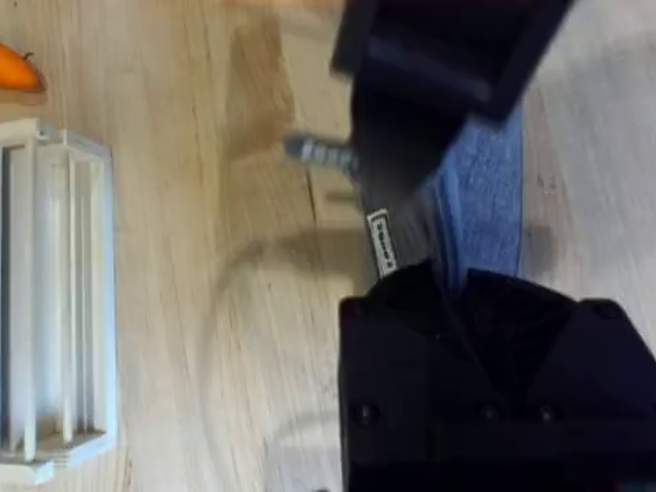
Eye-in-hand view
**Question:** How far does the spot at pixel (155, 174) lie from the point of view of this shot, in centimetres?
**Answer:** 31.5 centimeters.

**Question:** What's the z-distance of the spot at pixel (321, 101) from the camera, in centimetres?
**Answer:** 29.9 centimeters.

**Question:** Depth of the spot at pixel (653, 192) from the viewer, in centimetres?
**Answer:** 26.2 centimeters.

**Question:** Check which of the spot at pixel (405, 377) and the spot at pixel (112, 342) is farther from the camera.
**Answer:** The spot at pixel (112, 342).

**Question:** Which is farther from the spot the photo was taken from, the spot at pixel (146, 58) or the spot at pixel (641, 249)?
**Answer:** The spot at pixel (146, 58).

